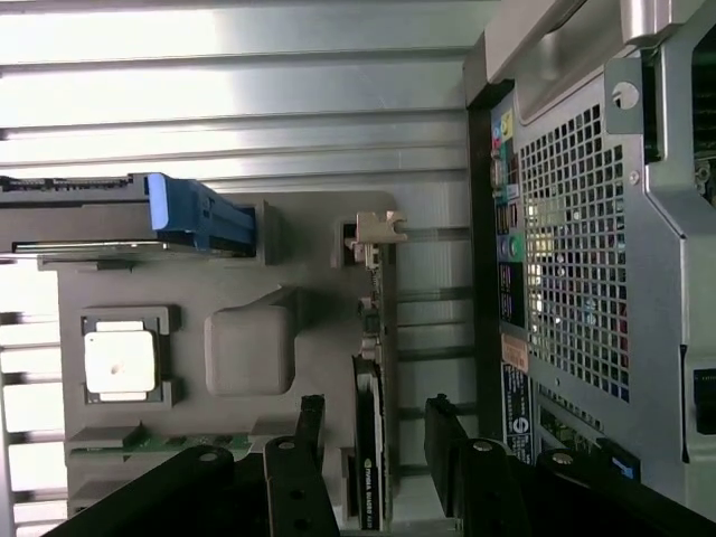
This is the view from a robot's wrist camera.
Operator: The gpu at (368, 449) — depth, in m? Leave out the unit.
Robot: 0.215
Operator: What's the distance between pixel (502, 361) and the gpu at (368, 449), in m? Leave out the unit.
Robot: 0.112
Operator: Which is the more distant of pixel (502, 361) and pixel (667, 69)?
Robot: pixel (502, 361)
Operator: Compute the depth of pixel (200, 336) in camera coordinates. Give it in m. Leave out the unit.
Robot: 0.286
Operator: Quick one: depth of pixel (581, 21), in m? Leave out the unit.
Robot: 0.179
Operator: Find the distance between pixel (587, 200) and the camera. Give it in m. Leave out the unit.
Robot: 0.174
